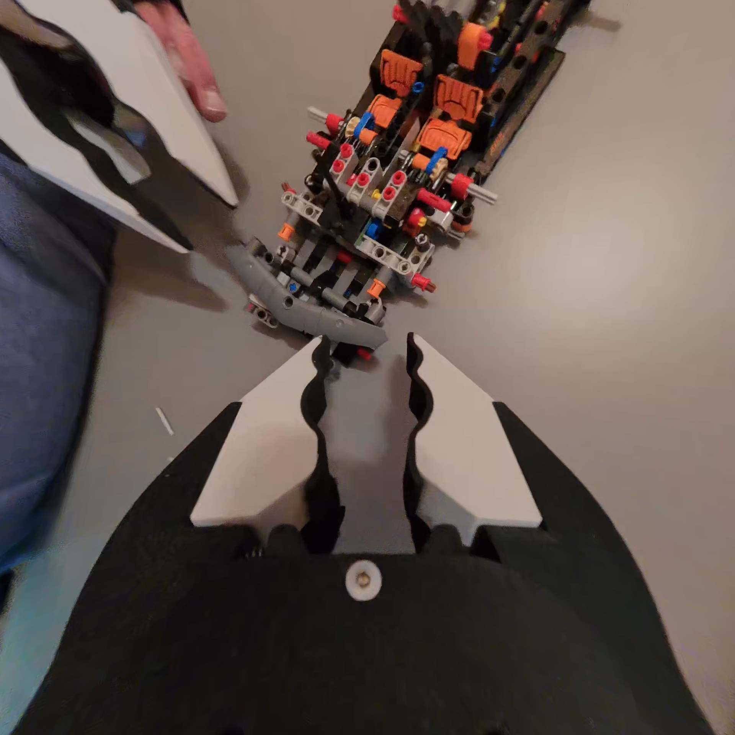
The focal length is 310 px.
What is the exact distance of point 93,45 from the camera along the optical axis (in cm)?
11.2

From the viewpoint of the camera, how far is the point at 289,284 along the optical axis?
18.5 cm

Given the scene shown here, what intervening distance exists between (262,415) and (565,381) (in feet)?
0.482

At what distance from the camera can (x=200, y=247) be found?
22.4 cm

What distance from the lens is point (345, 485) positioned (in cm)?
18.8

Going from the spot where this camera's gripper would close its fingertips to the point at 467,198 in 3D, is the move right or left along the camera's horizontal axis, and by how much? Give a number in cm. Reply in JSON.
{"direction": "right", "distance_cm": 5.3}

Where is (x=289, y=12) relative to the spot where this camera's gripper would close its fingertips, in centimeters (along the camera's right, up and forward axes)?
(-5.2, 22.3, 5.4)

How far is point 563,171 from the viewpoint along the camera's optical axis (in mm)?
159

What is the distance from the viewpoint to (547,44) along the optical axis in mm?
148

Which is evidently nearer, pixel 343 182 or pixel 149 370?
pixel 343 182

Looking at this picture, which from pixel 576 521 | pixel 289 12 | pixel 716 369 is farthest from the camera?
pixel 289 12

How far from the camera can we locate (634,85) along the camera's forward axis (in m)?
0.151

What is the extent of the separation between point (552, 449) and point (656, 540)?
5.7cm

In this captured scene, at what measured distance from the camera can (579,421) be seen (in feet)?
0.504

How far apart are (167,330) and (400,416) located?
0.608 feet

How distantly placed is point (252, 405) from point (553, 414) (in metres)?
0.145

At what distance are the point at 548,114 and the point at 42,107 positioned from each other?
0.232 m

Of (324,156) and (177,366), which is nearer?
(324,156)

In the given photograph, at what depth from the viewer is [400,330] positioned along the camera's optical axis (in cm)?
18.1

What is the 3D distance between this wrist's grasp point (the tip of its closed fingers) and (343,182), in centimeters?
8.3

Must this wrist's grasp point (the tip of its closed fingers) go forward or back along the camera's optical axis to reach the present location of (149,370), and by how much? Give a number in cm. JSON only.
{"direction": "forward", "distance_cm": 8.2}

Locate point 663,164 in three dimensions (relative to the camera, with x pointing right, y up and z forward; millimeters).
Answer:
(141, 97, 147)

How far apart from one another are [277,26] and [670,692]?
1.106 feet

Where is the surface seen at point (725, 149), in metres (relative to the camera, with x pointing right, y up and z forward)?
(0.163, 0.099, 0.140)

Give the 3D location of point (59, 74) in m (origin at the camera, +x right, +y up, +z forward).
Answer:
(-0.146, 0.139, 0.146)

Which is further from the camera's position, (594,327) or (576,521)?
(594,327)

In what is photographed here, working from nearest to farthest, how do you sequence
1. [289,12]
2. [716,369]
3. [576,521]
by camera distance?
[576,521] < [716,369] < [289,12]
